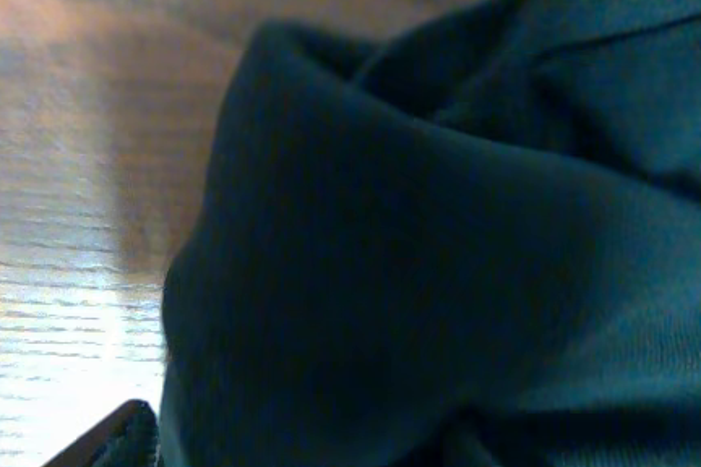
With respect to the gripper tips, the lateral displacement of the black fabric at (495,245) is 4.3 centimetres right.
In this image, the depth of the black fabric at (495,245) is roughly 10.6 centimetres.
